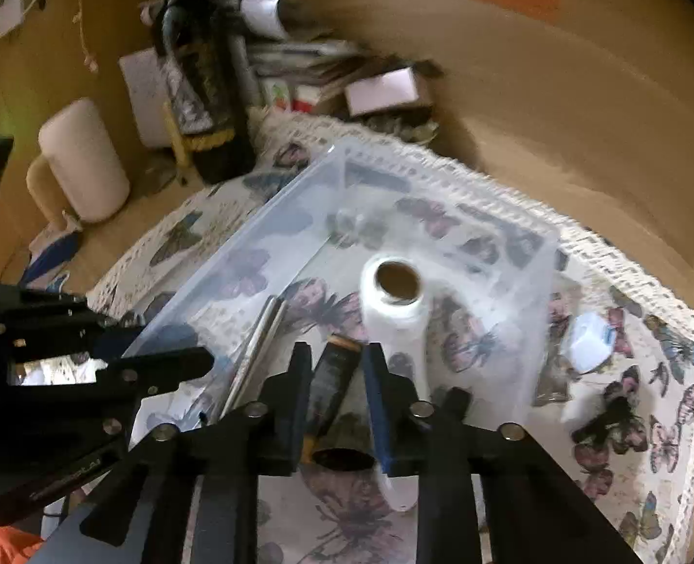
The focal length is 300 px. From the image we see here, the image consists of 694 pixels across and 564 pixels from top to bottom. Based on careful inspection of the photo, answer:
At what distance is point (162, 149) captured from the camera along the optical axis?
1.135 feet

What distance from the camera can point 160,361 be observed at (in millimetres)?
108

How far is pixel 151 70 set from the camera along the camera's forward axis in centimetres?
23.1

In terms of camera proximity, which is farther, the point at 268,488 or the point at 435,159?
the point at 435,159

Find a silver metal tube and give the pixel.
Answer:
(257, 342)

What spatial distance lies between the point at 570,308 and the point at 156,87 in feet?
1.620

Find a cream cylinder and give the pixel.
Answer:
(82, 160)

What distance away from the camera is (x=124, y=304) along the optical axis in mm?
201

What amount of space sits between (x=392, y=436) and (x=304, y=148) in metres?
0.288

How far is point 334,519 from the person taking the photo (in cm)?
12.7

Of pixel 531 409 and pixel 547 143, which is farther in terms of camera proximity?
pixel 547 143

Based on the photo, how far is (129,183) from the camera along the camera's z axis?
307 mm

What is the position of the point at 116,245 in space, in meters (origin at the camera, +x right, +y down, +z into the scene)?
(-0.250, -0.039, 0.255)

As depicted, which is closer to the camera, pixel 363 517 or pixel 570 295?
pixel 363 517

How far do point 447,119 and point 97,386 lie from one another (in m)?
0.381

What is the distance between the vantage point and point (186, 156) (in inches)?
11.77

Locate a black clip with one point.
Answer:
(608,420)

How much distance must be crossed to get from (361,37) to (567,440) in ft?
1.426

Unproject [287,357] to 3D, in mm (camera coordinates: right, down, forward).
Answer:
(-37, 48, 184)

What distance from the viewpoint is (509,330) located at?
196 millimetres
